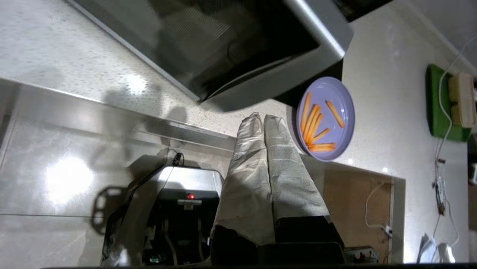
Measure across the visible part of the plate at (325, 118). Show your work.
Physical size ~ 19.9 cm
Opposite edges: (323, 161), (328, 76)
Size in pixels = sqrt((328 - 323)**2 + (161 - 76)**2) = 85 px
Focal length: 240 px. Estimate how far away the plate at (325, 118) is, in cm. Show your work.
Distance = focal length * physical size / size in pixels = 240 * 19.9 / 85 = 56.2 cm
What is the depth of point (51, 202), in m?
0.98
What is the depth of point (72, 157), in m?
1.02
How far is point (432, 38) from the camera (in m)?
0.93
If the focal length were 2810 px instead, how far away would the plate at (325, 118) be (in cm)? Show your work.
Distance = focal length * physical size / size in pixels = 2810 * 19.9 / 85 = 657.9 cm
